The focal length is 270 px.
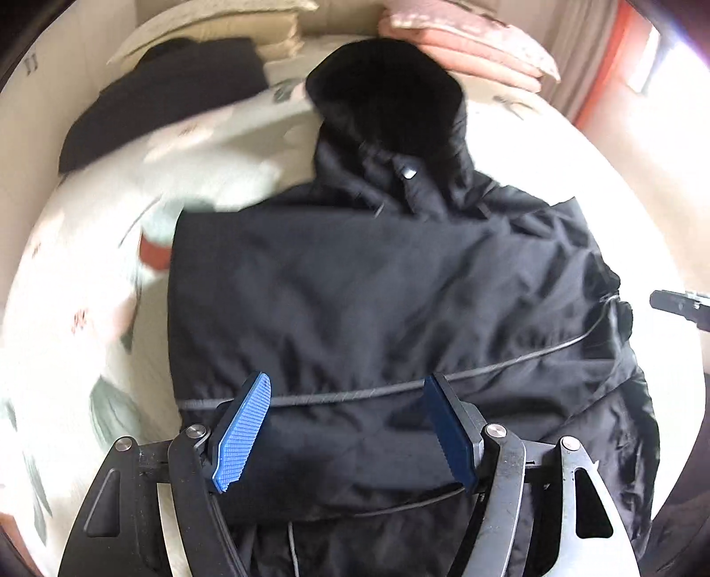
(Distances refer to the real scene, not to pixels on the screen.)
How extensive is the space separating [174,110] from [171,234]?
39.0cm

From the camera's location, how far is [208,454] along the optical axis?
6.3cm

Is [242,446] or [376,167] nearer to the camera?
[242,446]

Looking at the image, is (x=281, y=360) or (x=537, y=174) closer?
(x=281, y=360)

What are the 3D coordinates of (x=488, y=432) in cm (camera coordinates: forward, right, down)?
(7.0, 4.3, 4.1)

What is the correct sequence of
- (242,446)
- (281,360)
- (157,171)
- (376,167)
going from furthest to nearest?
(157,171) → (376,167) → (281,360) → (242,446)

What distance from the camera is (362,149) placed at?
281mm

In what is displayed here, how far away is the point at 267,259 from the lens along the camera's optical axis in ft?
0.599

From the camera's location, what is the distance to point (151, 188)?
0.307 meters

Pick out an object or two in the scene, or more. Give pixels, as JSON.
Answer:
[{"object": "floral bedspread", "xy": [89, 275]}, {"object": "black hooded jacket", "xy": [377, 292]}]

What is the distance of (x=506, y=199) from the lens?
27.1 centimetres

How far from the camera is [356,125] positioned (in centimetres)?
29.8

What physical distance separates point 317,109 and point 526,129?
580 mm

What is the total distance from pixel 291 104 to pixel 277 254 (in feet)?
1.405

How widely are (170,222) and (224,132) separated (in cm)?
21.9

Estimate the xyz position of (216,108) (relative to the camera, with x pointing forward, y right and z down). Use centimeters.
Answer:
(42.5, -28.4, -41.1)

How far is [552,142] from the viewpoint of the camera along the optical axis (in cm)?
49.4

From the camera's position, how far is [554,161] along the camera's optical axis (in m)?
0.437
